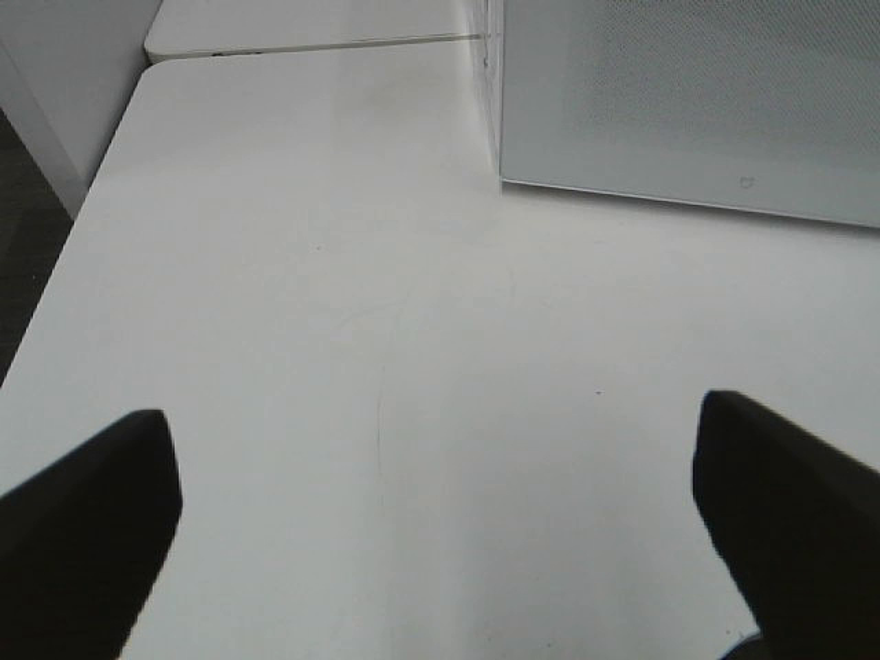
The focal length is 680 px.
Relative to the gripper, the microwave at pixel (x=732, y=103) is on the right.
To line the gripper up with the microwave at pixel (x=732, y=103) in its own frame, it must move 3.6 cm up.
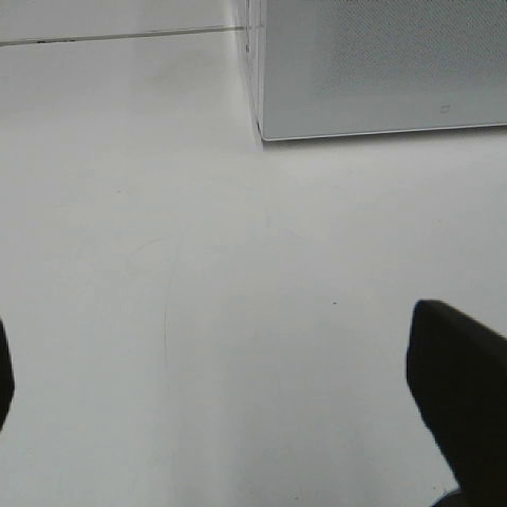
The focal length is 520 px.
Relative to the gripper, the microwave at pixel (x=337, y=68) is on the right.
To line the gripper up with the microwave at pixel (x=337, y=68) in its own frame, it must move 4.3 cm up.
